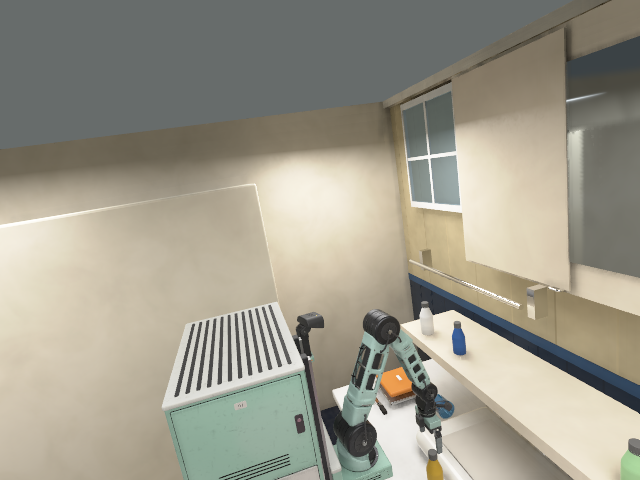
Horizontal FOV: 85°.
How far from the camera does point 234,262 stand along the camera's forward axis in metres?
1.971

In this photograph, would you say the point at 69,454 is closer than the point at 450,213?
Yes

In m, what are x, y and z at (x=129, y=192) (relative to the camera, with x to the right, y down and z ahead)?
(-1.441, -0.359, 2.643)

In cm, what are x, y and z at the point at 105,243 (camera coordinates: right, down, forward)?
(-109.8, 1.8, 179.0)

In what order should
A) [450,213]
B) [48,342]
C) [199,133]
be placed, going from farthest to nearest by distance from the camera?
1. [199,133]
2. [450,213]
3. [48,342]

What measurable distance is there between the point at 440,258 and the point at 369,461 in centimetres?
186.2

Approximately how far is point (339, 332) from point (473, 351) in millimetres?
1710

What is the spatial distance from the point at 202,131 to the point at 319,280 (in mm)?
1568

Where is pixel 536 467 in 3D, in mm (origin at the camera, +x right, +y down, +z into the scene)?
(858, 902, 1385)

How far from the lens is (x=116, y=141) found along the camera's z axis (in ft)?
8.433

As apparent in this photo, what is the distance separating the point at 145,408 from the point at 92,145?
185.4cm

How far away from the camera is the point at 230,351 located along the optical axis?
1.118 meters

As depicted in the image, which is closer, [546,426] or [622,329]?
[546,426]

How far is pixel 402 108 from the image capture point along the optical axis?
8.968ft

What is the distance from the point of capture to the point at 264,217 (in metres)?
2.930

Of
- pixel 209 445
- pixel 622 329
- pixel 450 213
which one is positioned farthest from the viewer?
pixel 450 213

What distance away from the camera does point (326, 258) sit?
3.125 meters

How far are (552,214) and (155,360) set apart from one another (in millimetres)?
2105

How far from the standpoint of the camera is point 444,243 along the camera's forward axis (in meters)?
2.671

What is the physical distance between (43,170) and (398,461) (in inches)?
114.73

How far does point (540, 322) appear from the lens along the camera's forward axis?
1925mm

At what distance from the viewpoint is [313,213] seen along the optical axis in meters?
3.032
